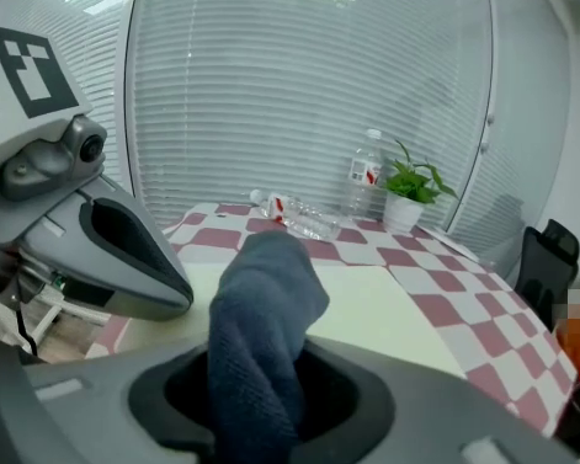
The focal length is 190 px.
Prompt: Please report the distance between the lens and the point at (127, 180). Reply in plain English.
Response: From the viewpoint of this photo, the point at (127, 180) is 0.392 m away.

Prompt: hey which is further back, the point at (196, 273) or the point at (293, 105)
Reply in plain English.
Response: Comparing how far the point at (196, 273) and the point at (293, 105) are from the camera, the farther is the point at (293, 105).

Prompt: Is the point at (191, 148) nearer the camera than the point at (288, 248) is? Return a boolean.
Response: False

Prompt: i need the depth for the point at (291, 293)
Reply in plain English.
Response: The range from the camera to the point at (291, 293) is 0.097 m.

